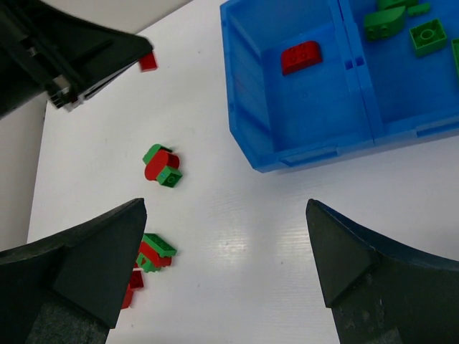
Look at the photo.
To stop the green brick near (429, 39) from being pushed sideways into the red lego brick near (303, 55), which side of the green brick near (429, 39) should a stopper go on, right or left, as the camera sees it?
left
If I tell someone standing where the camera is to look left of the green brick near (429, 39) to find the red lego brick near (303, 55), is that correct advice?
yes
